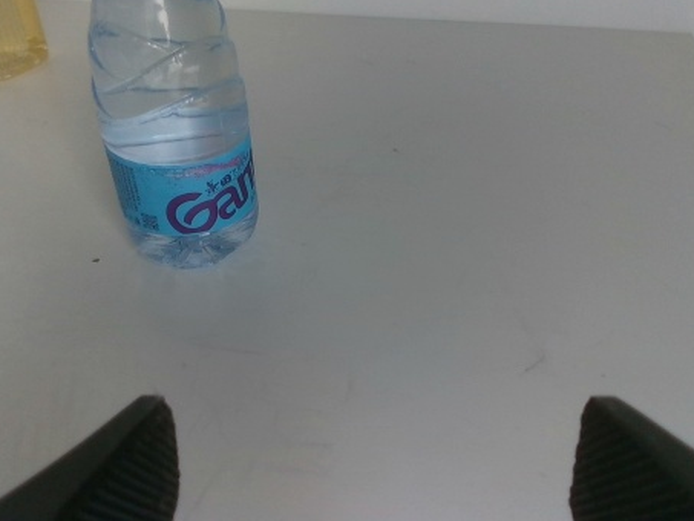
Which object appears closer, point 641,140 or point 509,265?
point 509,265

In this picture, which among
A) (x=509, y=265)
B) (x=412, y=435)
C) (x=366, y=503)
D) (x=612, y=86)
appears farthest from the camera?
(x=612, y=86)

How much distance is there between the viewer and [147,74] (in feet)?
0.897

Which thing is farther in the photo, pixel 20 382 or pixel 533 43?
pixel 533 43

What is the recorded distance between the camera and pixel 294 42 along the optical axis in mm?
559

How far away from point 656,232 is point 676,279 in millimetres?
39

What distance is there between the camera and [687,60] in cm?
54.5

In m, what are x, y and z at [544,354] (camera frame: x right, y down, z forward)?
(0.087, 0.041, 0.305)

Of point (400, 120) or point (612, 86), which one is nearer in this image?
point (400, 120)

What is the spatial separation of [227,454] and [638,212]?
0.262 meters

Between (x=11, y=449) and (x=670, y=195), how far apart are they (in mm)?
360

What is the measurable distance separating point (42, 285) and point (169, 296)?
0.062 m

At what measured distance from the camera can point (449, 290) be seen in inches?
13.20

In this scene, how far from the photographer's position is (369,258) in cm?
35.3

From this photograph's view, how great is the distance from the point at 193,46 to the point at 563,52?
371mm

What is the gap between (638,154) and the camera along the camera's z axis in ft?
1.432

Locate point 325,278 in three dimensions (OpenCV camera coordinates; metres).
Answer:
(-0.011, 0.009, 0.340)

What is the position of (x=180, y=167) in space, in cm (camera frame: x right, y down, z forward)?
(-7.1, -3.9, 29.4)

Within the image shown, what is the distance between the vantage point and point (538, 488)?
25.5cm

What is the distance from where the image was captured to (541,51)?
555mm

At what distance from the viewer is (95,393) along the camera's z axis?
28.4cm

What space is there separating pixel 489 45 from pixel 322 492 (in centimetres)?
42.3

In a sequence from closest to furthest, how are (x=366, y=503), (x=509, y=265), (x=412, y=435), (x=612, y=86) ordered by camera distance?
(x=366, y=503) < (x=412, y=435) < (x=509, y=265) < (x=612, y=86)
